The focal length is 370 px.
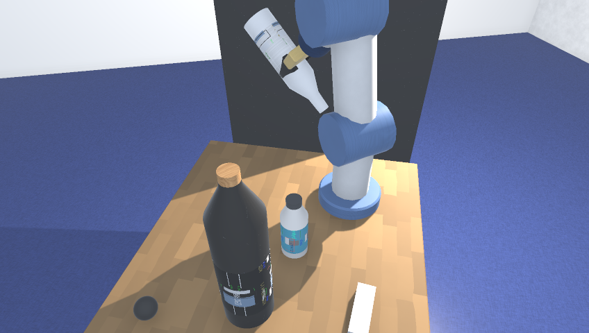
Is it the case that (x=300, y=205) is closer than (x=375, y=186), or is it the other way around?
(x=300, y=205)

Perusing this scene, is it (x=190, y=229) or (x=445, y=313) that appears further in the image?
(x=445, y=313)

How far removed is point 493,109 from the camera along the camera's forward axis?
2.426 meters

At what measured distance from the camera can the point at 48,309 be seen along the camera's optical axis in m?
1.363

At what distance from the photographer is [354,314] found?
624mm

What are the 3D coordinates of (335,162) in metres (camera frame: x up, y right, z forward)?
(0.008, 0.082, 0.749)

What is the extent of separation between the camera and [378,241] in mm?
773

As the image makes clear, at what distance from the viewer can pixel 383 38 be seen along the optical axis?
38.10 inches

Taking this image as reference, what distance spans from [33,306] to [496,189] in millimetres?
2052

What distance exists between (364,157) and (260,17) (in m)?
0.430

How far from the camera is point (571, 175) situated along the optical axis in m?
1.911

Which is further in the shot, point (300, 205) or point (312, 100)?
point (312, 100)

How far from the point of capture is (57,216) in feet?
5.653

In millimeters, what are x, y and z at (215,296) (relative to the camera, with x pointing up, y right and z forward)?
(-236, -143, 677)

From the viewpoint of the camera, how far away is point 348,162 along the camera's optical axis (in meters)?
0.729

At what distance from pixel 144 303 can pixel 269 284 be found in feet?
0.712

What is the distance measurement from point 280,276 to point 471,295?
3.294 feet
